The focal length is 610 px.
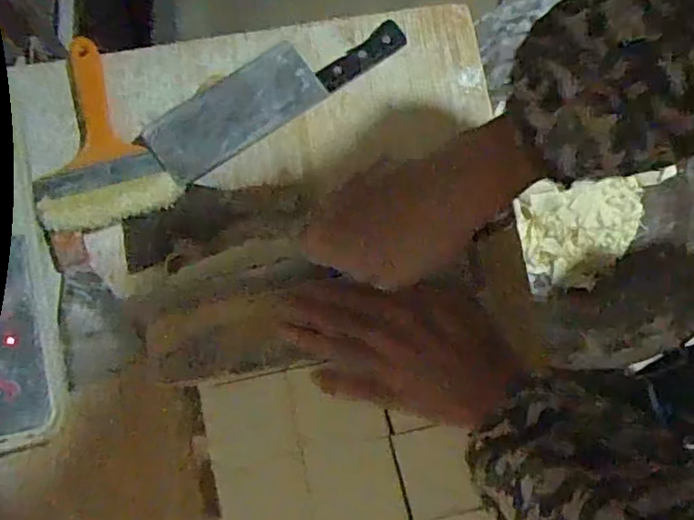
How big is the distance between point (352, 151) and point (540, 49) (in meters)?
0.283

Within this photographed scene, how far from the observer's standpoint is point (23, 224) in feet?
1.837

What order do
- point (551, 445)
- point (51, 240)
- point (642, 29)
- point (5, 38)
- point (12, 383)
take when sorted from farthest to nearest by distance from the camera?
point (5, 38)
point (51, 240)
point (12, 383)
point (551, 445)
point (642, 29)

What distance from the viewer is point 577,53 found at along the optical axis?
32.8cm

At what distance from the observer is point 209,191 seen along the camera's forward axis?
0.578m

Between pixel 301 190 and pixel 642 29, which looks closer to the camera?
pixel 642 29

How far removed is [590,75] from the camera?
32.1 centimetres

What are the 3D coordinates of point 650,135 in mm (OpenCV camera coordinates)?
(158, -65, 320)

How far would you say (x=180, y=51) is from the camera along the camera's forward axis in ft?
2.074

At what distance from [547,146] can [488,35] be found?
1.974 ft

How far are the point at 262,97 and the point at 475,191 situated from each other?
8.91 inches

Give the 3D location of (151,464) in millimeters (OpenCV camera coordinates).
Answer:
(-172, 180, 540)

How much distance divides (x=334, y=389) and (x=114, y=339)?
21.5 centimetres

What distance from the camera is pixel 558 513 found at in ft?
1.140

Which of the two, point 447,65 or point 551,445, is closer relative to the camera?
point 551,445

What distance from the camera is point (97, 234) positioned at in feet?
1.892

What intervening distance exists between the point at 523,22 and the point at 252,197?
0.518 metres

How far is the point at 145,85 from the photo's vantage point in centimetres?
62.3

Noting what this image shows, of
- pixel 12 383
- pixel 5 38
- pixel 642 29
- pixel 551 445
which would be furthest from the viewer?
pixel 5 38

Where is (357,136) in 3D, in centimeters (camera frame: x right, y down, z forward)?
(1.1, -12.1, 60.2)

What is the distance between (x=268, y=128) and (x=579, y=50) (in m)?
0.335

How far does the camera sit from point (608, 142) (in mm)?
324

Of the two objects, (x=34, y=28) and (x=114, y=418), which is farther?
(x=34, y=28)
